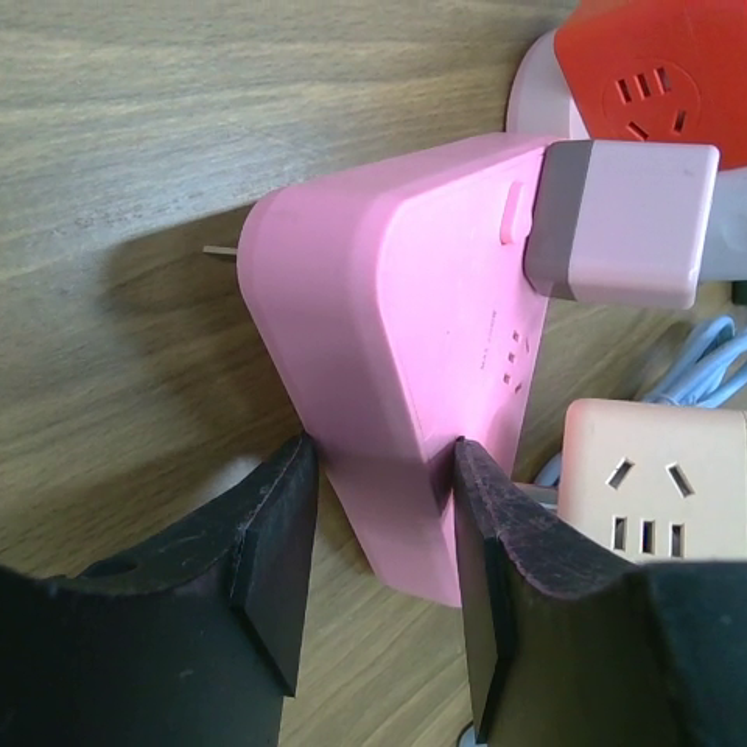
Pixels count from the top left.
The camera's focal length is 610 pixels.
Input: Would the white charger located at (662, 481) be left of centre in a horizontally flipped copy of this image?
Output: yes
Input: Should a hand pushing the red cube socket toward the gripper rest on its right side, camera's view?
Output: yes
